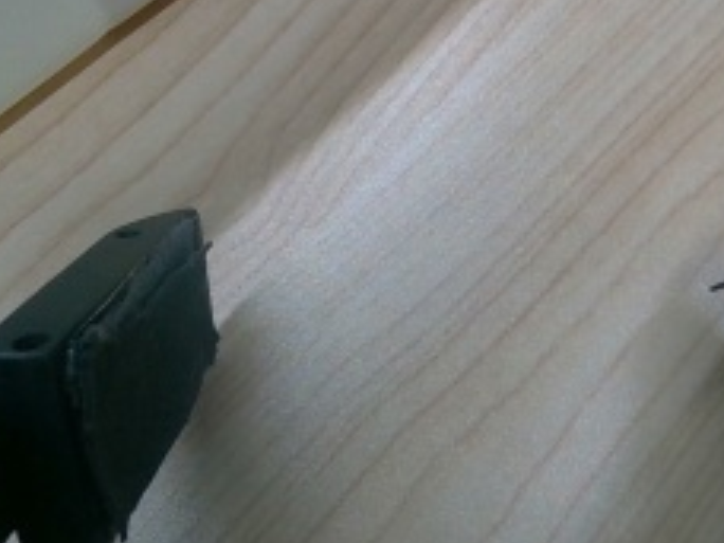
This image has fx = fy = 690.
Given pixel (x=4, y=61) and pixel (x=652, y=522), return the one closer to the camera. Use a full sentence. Looking at pixel (x=4, y=61) and pixel (x=652, y=522), what sits nearer the lens is pixel (x=652, y=522).
Give the depth of pixel (x=144, y=77) relative to the camera. Use a full sentence. The range from the camera to pixel (x=144, y=77) is 12.6 centimeters.
Is pixel (x=360, y=246) in excess of 5 centimeters from the lens? (yes/no) Yes.
What's the as-the-crow-flies distance from pixel (x=360, y=246) to pixel (x=128, y=201)? Use a full sentence. The 3D distance between pixel (x=360, y=246) and pixel (x=128, y=201) comes to 3.9 centimeters.
